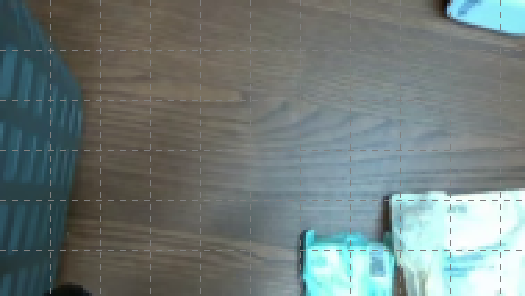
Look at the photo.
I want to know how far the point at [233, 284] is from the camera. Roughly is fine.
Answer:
16 inches.
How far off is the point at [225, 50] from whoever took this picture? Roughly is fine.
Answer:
17 inches.
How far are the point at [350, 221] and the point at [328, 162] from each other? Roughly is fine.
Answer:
2 inches.
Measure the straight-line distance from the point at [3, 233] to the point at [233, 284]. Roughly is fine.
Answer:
8 inches.
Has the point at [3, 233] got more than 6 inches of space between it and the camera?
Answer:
Yes.
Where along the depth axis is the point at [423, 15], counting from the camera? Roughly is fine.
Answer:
18 inches.
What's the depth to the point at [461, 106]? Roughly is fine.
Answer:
17 inches.
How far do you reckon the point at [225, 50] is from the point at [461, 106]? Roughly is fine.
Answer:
9 inches.
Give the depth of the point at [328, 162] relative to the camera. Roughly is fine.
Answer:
17 inches.
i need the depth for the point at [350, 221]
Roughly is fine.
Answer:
17 inches.
